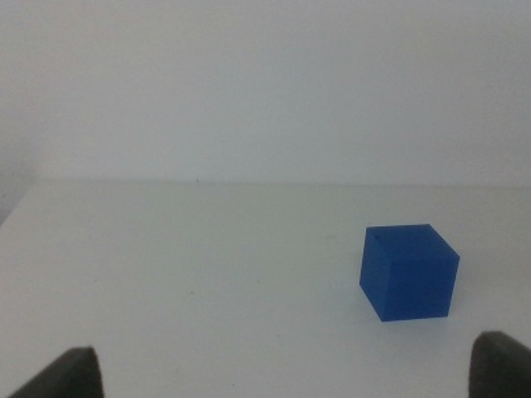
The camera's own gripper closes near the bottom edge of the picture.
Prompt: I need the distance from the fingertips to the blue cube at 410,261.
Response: 31 cm

